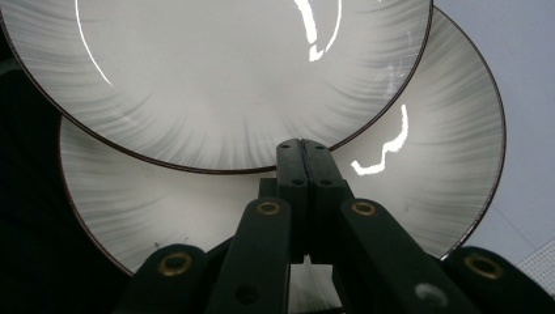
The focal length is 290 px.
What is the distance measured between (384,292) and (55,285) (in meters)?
0.233

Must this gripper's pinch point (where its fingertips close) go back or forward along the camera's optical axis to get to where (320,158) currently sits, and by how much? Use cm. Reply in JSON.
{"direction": "back", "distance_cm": 2.2}

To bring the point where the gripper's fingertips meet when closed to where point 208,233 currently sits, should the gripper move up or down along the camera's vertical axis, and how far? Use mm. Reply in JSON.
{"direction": "down", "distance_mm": 24}

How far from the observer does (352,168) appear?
13.2cm

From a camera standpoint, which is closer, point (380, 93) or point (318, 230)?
point (318, 230)

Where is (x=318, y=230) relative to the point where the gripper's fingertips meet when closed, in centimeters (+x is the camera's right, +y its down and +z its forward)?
(0.2, 1.4, -3.5)

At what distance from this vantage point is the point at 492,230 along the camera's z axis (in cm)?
12.8

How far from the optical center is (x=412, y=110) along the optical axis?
13.8 cm

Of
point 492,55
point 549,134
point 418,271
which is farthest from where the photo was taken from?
point 492,55

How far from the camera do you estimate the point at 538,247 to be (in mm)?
124

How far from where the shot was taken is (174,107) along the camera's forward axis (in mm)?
153

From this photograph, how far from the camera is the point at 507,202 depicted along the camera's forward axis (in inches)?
5.29

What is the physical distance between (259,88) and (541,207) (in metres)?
0.151

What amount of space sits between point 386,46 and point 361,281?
124 mm

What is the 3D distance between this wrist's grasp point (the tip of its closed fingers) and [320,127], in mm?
41

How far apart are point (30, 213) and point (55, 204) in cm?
1.6

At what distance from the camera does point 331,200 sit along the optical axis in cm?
7.5

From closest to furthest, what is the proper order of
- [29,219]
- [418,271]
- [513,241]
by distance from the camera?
1. [418,271]
2. [513,241]
3. [29,219]

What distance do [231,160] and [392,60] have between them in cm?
9.3

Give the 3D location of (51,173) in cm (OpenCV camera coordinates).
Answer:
(-18.1, 1.3, 22.7)

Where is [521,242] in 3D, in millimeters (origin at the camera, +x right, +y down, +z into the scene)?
(109, 38, 125)

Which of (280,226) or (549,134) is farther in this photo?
(549,134)

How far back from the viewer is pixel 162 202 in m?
0.120

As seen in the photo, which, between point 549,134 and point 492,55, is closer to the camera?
point 549,134

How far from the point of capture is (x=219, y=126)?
150 millimetres

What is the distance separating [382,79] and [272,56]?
6.5cm

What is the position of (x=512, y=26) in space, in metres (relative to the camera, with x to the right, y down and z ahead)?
(0.160, -0.088, 0.192)
